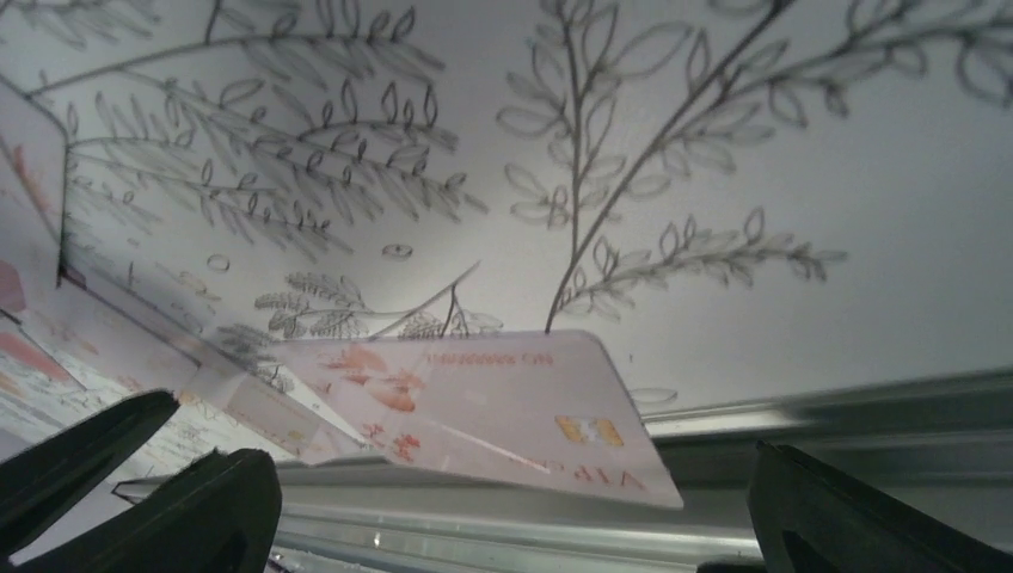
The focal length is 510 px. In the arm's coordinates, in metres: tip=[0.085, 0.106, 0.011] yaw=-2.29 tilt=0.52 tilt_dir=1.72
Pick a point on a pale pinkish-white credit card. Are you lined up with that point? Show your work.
Pale pinkish-white credit card: at (504, 408)
Spot straight below the gripper: (536, 427)
Offset right in the picture ≈ -0.007 m
Offset up in the picture ≈ 0.003 m
Picture right, in the arm's axes = (cos(yaw), sin(yaw)) = (cos(-2.29), sin(-2.29)) = (-0.659, -0.752)
Picture up, in the arm's axes = (-sin(yaw), cos(yaw)) = (0.752, -0.659)
Move = offset right × picture right + offset up × picture up = -0.007 × (-0.659, -0.752) + 0.003 × (0.752, -0.659) = (0.007, 0.003) m
Target = tip + move = (0.085, 0.106) + (0.007, 0.003) = (0.092, 0.109) m
Length of the move = √(0.007² + 0.003²) = 0.008 m
Lined up (within 0.02 m)? 0.008 < 0.02, so yes
